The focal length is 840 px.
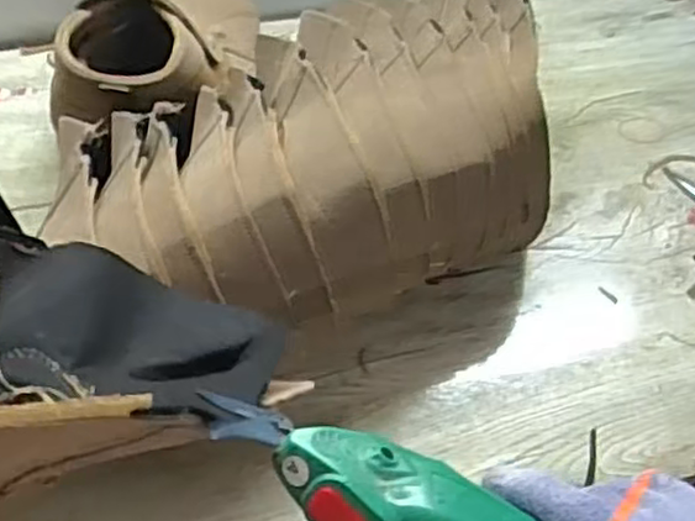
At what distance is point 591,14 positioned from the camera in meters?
0.98

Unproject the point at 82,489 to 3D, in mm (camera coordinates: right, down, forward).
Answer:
(-163, 141, 527)

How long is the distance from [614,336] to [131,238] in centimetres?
37.3

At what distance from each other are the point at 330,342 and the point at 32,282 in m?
0.23

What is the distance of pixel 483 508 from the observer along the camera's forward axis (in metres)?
0.29

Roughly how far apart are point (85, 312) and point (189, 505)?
8.10 inches

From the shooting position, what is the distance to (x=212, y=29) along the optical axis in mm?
779

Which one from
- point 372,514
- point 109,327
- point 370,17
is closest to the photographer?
point 372,514

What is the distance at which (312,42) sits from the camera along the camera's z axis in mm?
642

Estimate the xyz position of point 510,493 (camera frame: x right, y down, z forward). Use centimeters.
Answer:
(6.1, 8.8, 31.2)

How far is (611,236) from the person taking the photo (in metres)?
0.72

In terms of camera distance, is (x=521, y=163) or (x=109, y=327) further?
(x=521, y=163)

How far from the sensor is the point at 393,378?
0.61 metres

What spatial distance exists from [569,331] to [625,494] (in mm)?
344

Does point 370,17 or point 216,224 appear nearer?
point 216,224

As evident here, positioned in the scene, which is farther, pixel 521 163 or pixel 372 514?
pixel 521 163

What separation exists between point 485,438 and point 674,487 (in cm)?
25.7

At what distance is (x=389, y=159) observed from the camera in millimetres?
547

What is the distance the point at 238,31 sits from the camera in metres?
0.78

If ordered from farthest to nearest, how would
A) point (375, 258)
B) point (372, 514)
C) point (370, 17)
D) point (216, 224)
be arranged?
point (370, 17) → point (375, 258) → point (216, 224) → point (372, 514)

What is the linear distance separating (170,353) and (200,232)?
0.12 m

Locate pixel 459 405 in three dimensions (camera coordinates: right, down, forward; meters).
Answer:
(0.081, 0.104, 0.598)

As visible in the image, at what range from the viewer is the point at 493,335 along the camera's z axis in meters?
0.65
